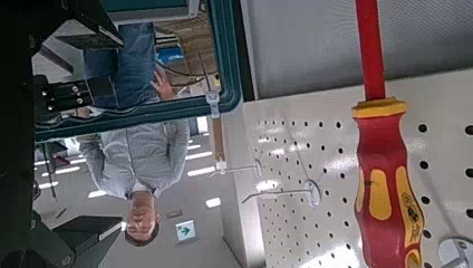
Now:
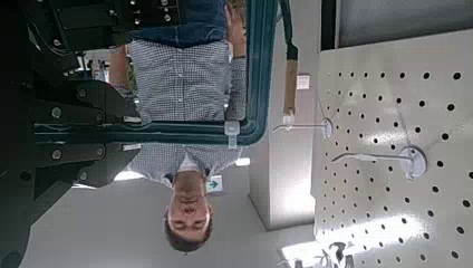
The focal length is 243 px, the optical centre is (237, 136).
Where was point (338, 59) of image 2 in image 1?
[256, 110]
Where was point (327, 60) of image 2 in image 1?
[249, 110]
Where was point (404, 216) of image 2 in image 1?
[318, 240]
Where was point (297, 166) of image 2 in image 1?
hidden
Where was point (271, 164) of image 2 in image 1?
[240, 202]
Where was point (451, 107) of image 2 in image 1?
[323, 148]
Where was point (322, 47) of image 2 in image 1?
[246, 99]
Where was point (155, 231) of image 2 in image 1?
out of view
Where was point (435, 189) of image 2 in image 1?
[329, 214]
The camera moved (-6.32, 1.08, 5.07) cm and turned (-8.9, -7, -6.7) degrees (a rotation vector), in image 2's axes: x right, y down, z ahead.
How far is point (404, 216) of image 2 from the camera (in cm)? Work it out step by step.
Match in image 1: (318, 240)
Lens distortion: small
Corrected for the turn = (318, 240) rotated by (8.9, 7, 6.7) degrees = (336, 212)
Parallax in x = 336 − 404 = -68 px
Pixels from centre = 336 − 237 = 99 px
Depth = (focal length × move right − pixels from centre × move ahead) / parallax = (243 × (-6.32) − 99 × 5.07) / (-68) = (-1535.76 − 501.93) / (-68) = -2037.69 / (-68) = 30.0 cm
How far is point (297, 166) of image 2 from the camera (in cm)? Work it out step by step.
Match in image 1: hidden, so can't triangulate
Depth ≈ 233.1 cm
